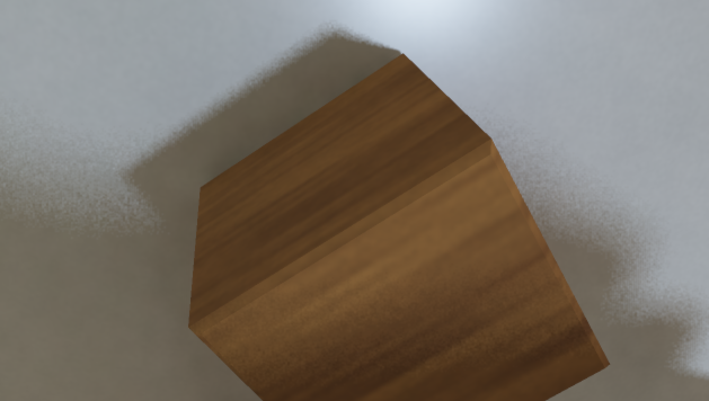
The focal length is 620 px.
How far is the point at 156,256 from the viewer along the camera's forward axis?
0.230ft

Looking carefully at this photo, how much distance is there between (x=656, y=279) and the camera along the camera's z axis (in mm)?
85

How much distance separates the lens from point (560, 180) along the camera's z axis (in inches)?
2.97

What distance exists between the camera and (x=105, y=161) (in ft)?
0.211

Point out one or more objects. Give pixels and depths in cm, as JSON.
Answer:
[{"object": "cube", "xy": [384, 282], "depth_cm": 4.6}]

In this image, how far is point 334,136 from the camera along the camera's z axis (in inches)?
2.27

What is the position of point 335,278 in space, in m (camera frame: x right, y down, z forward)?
(-0.001, 0.006, 0.045)

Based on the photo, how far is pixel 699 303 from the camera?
8.9cm

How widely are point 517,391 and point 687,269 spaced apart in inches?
1.76

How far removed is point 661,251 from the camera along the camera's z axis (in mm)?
83

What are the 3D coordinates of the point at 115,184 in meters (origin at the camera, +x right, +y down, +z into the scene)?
(-0.025, -0.002, 0.066)

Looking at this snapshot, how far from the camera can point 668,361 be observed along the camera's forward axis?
0.093 metres
